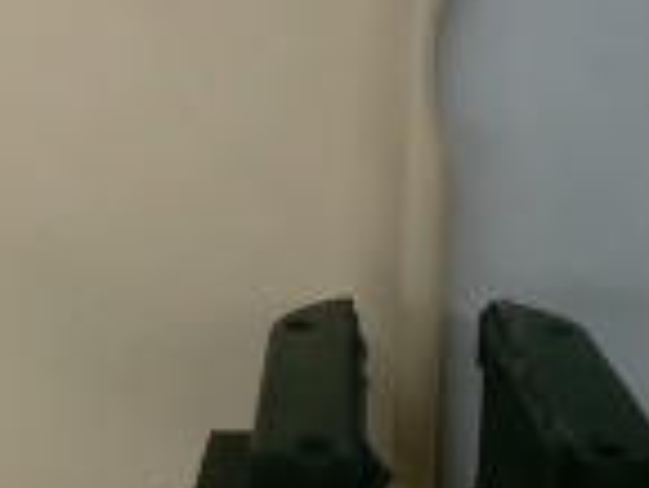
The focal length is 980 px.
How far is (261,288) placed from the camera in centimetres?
11.8

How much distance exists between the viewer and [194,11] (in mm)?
116

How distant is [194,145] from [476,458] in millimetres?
50

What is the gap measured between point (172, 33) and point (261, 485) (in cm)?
6.4

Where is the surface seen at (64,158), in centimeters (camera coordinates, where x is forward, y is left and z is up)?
(12.0, 3.1, 1.0)

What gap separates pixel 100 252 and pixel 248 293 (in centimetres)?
1.9

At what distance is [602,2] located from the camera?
109 mm

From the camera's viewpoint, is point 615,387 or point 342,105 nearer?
point 615,387

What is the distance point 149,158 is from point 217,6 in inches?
0.76

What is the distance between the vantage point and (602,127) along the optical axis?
11.1 centimetres

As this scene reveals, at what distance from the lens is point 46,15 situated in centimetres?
11.8

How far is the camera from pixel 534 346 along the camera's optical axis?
0.085 meters

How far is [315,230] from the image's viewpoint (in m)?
0.116

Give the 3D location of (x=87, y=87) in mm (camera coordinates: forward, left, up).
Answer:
(118, 28, 19)

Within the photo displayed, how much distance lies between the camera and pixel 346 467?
6.9cm

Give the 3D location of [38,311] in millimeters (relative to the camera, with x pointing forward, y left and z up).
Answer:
(122, 36, -9)

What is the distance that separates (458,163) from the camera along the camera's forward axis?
0.113 m

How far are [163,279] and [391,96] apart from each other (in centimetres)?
3.5

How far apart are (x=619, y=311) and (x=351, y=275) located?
0.032 m

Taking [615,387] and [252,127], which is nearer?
[615,387]

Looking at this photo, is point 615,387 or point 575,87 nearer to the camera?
point 615,387
